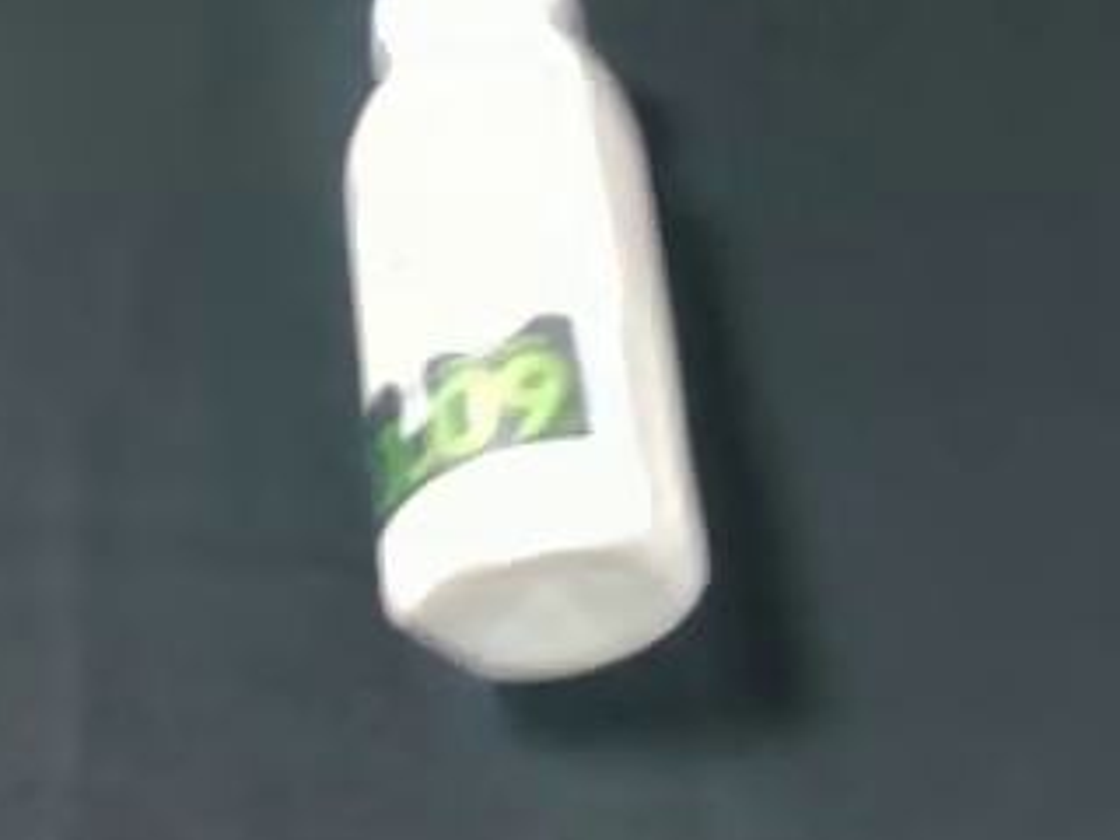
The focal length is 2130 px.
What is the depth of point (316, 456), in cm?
40.9
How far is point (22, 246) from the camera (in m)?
0.444
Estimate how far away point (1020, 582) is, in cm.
38.5
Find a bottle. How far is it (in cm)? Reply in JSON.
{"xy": [516, 327], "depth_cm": 37.3}
